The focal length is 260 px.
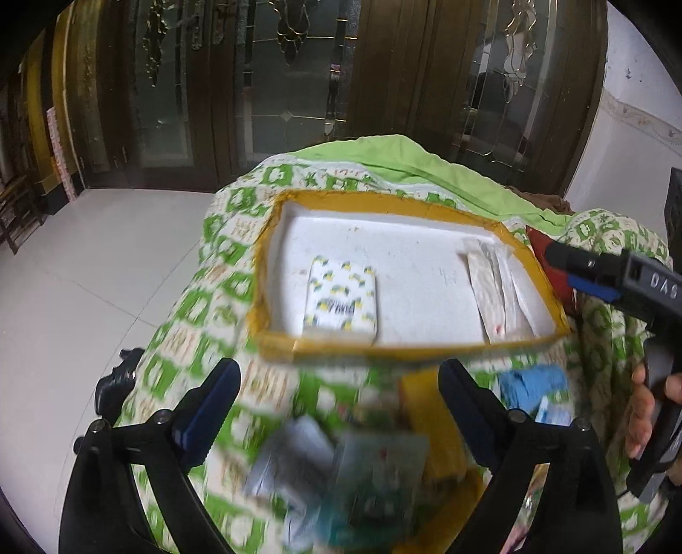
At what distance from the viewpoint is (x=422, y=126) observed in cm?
82.3

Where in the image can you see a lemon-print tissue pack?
(341, 304)

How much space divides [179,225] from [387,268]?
1124mm

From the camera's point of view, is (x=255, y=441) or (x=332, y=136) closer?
(x=255, y=441)

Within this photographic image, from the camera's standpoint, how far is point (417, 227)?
0.31 metres

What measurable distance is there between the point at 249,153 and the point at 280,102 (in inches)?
11.63

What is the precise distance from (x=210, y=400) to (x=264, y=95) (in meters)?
1.17

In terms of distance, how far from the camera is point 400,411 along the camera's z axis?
0.554 ft

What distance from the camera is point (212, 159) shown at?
43.22 inches

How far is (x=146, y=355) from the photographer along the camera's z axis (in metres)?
0.19

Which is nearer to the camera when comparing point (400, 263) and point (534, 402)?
point (534, 402)

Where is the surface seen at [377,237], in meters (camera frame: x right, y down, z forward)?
(0.042, -0.057, 0.293)

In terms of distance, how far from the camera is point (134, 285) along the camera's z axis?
0.76 meters

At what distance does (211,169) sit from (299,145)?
513 millimetres

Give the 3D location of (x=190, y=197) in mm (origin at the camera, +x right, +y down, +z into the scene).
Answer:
(-807, -481, 1184)

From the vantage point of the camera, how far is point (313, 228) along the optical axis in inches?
11.33

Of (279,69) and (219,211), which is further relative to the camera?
(279,69)

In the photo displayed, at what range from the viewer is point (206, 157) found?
43.08 inches
